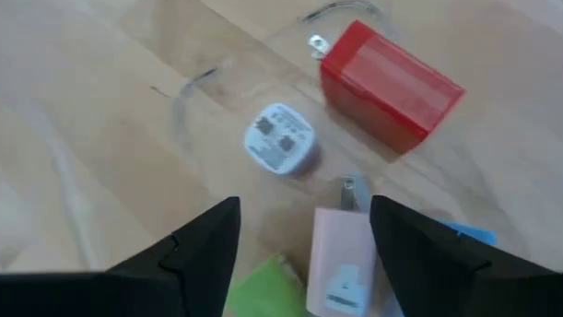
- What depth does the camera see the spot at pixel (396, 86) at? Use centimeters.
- It's about 12.2 cm away.
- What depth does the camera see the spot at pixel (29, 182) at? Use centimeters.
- It's about 21.6 cm away.
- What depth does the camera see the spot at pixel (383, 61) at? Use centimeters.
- It's about 12.4 cm away.
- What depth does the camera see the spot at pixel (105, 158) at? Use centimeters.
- It's about 20.5 cm away.
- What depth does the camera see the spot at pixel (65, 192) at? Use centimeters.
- It's about 20.8 cm away.
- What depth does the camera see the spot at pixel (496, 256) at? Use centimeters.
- It's about 6.3 cm away.
